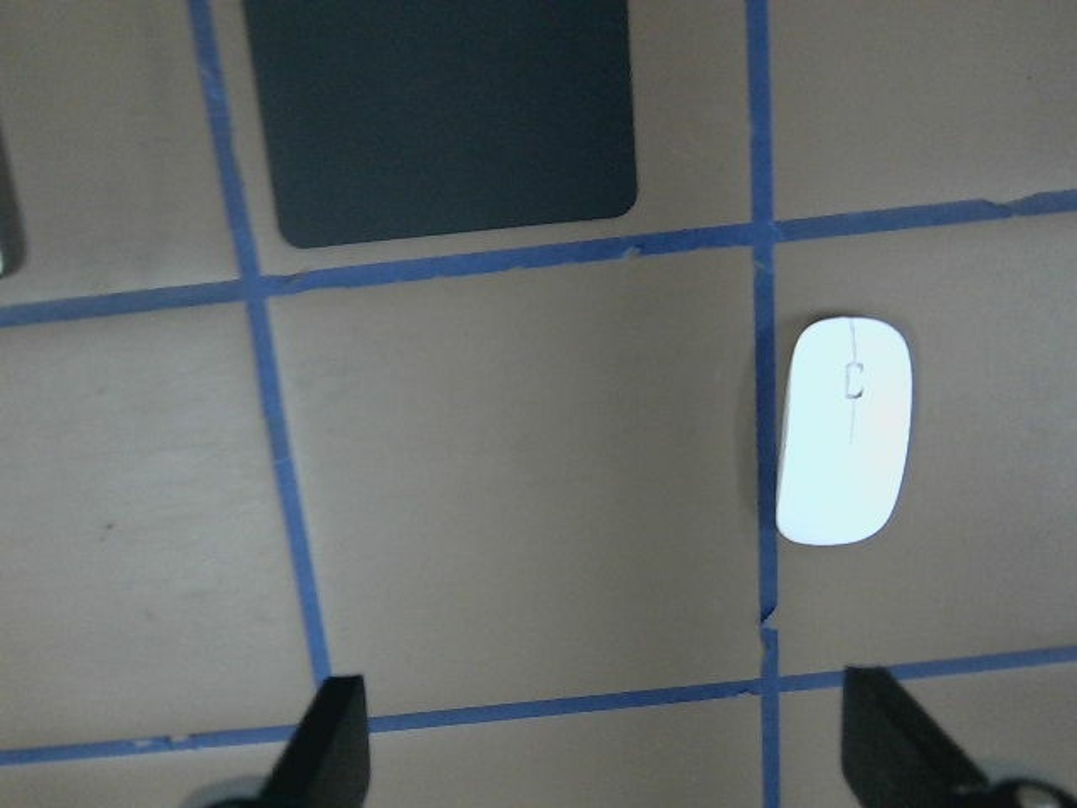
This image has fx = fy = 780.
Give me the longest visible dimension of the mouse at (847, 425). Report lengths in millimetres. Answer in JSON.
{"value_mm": 115}
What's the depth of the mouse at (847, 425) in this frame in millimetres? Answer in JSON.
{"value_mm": 369}
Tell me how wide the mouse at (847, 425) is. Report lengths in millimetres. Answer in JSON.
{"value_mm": 60}
